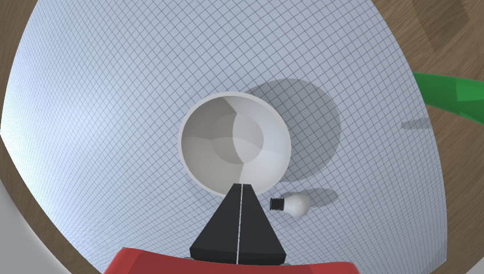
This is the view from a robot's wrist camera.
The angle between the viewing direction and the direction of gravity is 19°.
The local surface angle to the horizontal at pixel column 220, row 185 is 66°.
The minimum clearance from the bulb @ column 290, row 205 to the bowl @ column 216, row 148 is 2.9 cm.
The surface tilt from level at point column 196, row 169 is 67°.
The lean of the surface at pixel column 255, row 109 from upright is 42°.
